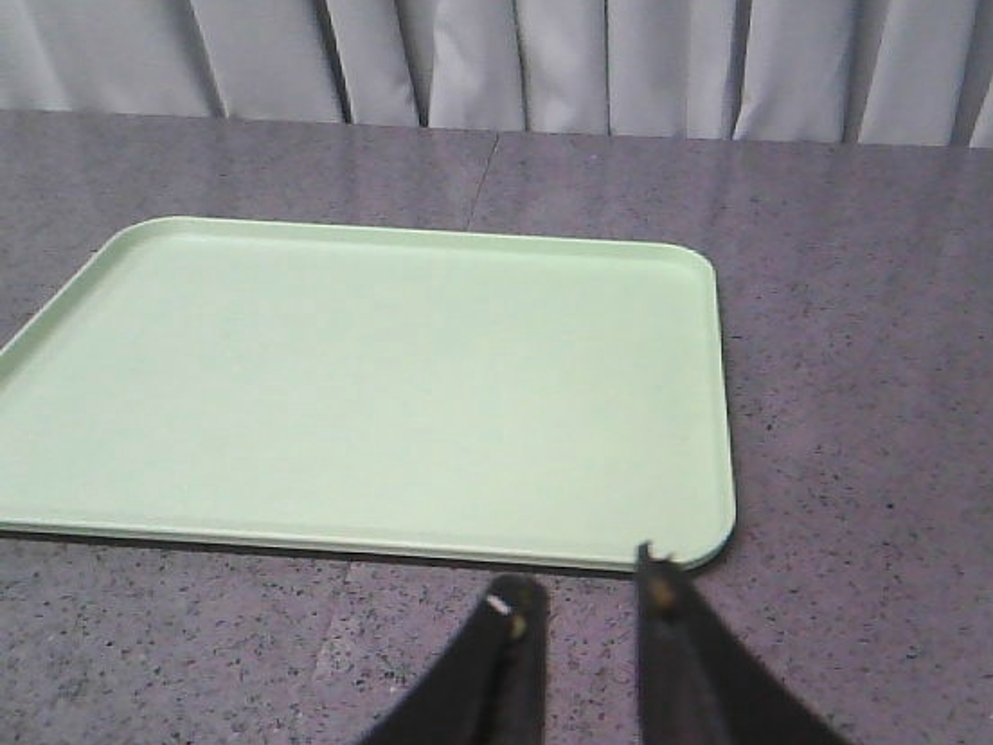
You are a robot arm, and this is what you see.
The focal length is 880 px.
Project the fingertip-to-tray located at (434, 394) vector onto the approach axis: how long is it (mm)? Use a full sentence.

Ignoring sideways offset, the tray is ahead of the fingertips along the approach axis by 328 millimeters.

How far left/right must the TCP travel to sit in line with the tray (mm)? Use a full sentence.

The side-to-side move that centers the gripper on the tray is 76 millimeters left.

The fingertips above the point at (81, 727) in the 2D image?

Yes.

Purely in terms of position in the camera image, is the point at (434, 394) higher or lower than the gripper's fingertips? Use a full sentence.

The point at (434, 394) is higher in the camera image.

